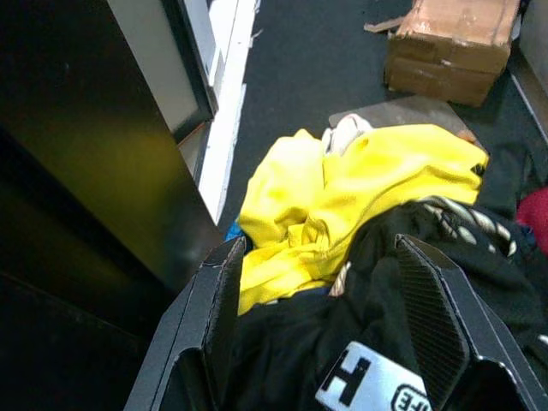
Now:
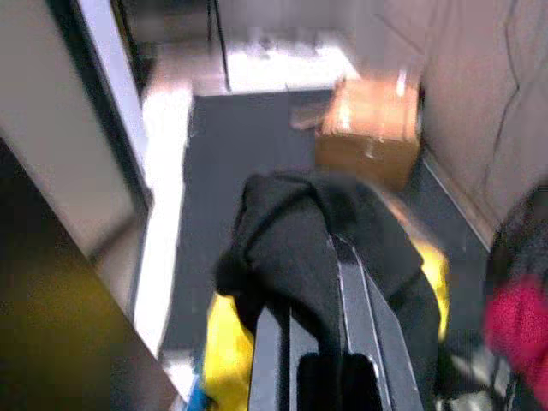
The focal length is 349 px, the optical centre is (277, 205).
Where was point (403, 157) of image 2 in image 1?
[488, 65]
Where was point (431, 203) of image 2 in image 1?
[511, 121]
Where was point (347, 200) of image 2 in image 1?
on the gripper
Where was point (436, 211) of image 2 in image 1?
[514, 131]
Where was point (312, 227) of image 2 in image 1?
on the gripper
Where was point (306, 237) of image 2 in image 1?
on the gripper
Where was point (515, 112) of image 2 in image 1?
out of view
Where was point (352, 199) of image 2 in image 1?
on the gripper
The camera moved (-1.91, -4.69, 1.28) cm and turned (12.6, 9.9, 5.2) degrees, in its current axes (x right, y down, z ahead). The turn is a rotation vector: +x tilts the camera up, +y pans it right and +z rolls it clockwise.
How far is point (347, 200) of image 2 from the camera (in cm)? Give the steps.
Match in image 1: it moves with the camera, so can't triangulate
Estimated depth ~ 11.9 cm
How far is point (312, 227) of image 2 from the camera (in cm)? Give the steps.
Match in image 1: it moves with the camera, so can't triangulate
Estimated depth ~ 10.1 cm
